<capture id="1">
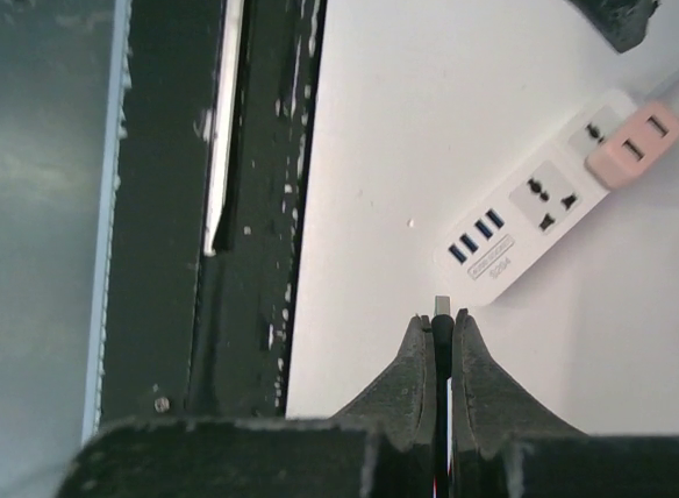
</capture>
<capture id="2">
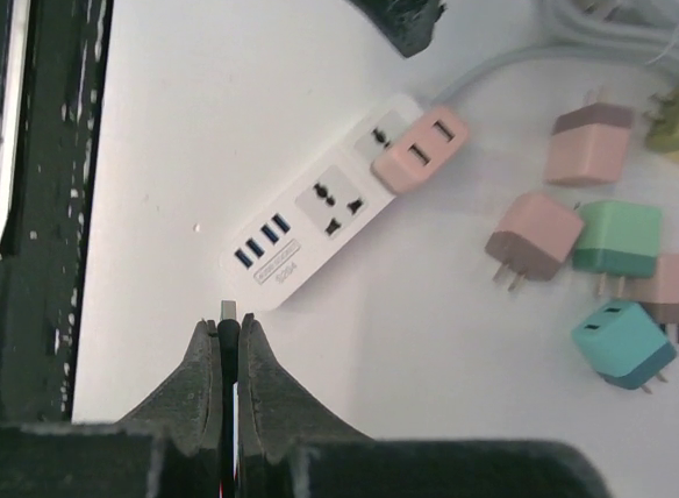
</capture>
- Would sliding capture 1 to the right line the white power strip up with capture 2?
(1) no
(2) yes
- (1) no
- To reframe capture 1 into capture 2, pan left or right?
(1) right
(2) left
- (1) right
